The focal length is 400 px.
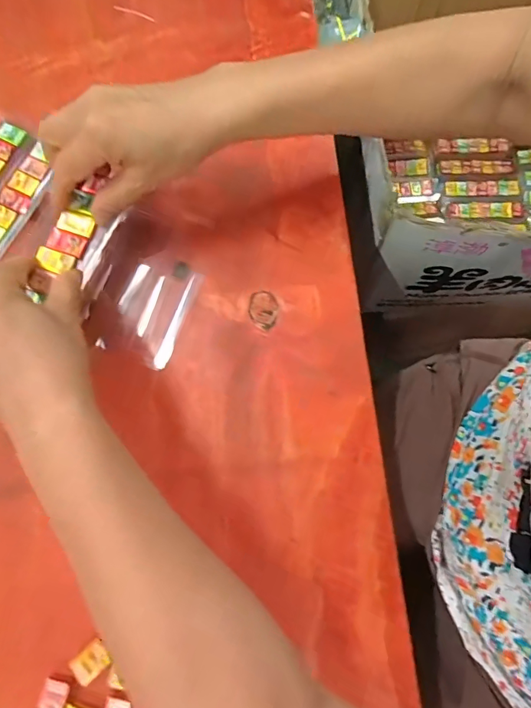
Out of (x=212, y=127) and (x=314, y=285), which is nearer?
(x=212, y=127)

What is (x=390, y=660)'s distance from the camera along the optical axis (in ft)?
0.908

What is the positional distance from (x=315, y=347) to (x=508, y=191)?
51.6 cm

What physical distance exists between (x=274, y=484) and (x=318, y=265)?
0.579ft

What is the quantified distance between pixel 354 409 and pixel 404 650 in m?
0.163

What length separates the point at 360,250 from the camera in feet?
1.862

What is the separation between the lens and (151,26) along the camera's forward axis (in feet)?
1.254

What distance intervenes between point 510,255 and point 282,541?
0.375 m

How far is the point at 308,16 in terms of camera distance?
0.378 meters

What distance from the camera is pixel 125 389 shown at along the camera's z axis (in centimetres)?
32.0

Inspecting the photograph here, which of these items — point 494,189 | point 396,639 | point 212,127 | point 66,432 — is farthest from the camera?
point 494,189

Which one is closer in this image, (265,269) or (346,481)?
(346,481)

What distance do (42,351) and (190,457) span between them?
135 millimetres

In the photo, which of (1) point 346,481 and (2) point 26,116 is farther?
(2) point 26,116

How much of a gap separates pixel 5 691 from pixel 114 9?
1.886ft

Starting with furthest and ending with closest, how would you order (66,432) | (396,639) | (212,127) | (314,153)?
(314,153) → (396,639) → (212,127) → (66,432)

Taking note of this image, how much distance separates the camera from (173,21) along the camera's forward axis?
38.4cm

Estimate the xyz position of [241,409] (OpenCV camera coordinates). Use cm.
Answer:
(-1.9, 4.3, 31.6)

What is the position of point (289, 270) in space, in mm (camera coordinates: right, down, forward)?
(21, -70, 334)

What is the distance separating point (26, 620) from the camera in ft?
0.969

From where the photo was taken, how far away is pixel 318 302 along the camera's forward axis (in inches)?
12.90

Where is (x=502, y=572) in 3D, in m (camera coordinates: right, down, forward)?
(0.172, 0.157, 0.296)

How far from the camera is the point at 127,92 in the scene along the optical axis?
24.3 cm
